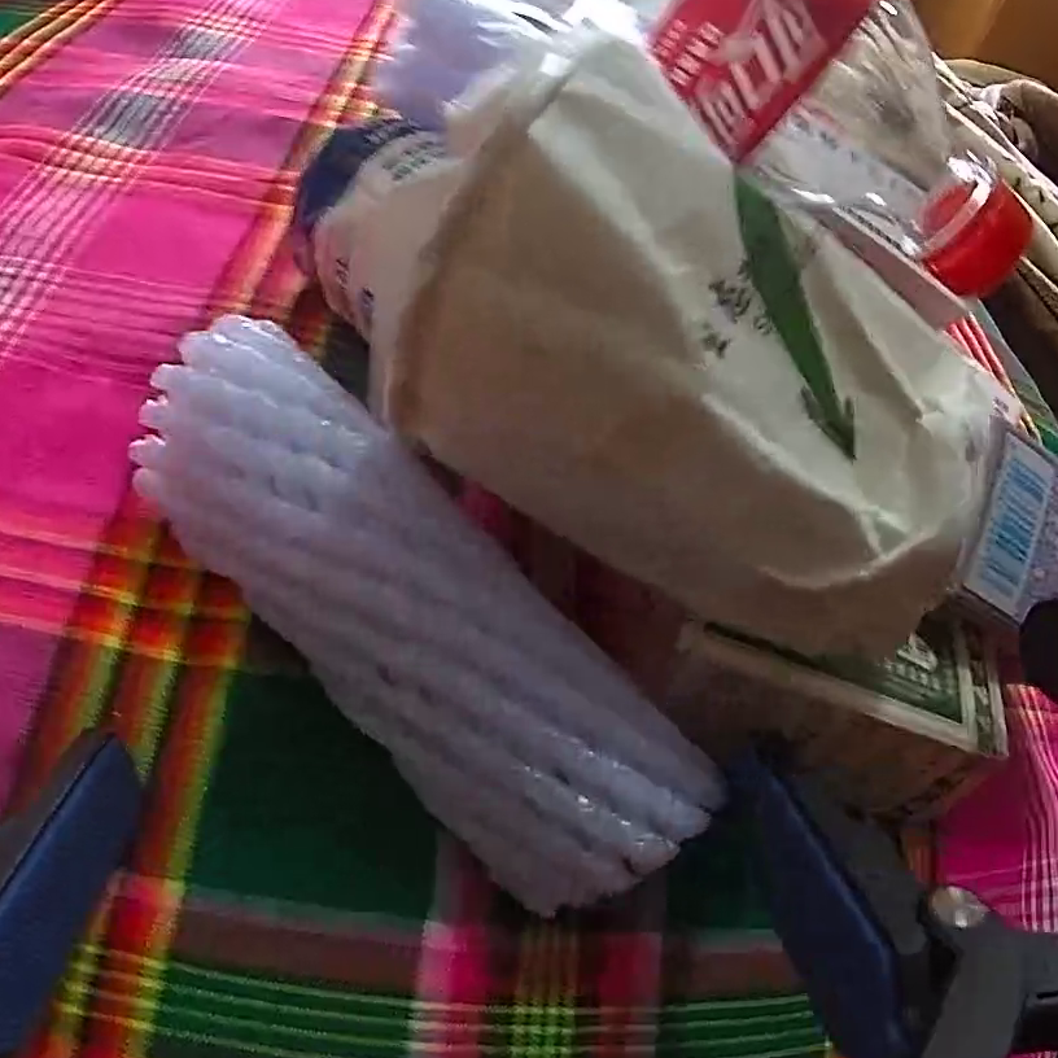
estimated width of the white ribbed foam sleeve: 3.4cm
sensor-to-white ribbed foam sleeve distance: 10.8cm
